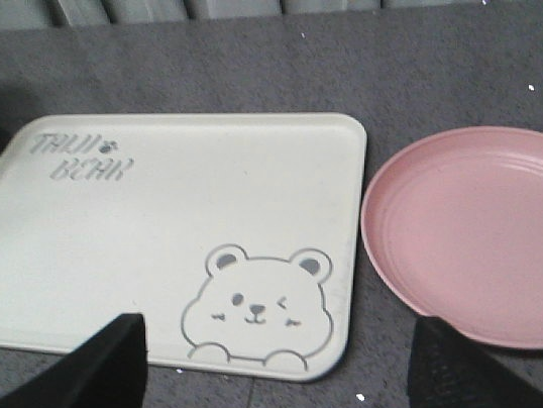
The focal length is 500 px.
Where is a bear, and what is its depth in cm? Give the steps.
Pixel: (258, 310)
Edge pixels: (189, 303), (327, 310)
Size in pixels = √((327 - 189)² + (310 - 303)²) = 138 px
Actual size ≈ 10.8 cm
Depth = focal length × actual size / size in pixels = 500 × 10.8 / 138 = 39.1 cm
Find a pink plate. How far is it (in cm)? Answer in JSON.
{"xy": [482, 219], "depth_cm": 39.7}
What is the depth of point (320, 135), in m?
0.486
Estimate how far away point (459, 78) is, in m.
0.520
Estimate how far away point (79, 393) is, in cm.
8.3
